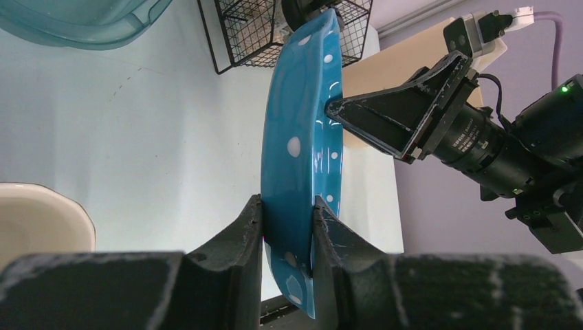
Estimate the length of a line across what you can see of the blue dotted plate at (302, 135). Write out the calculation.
Physical size ≈ 13.4 cm
Edges: (294, 303), (309, 22)
Apparent size = √((309 − 294)² + (303 − 22)²) = 281 px
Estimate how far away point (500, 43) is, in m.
0.270
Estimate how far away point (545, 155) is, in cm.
24.7
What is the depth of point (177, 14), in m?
0.403
